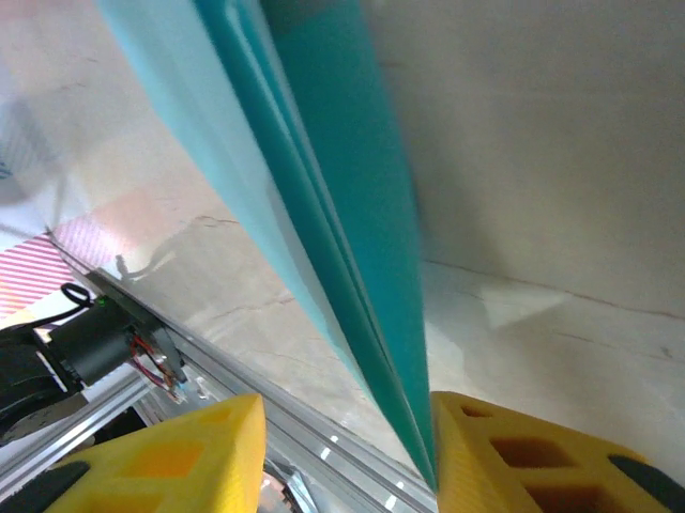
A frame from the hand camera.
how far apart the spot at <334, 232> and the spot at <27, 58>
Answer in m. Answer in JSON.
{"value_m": 0.219}
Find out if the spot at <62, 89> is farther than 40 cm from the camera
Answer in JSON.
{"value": false}
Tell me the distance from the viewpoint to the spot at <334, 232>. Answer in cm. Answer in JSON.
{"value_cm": 7.6}
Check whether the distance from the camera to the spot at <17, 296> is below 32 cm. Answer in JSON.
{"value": false}
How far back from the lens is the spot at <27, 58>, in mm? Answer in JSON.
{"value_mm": 204}
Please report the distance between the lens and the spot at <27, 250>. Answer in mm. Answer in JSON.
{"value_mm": 608}
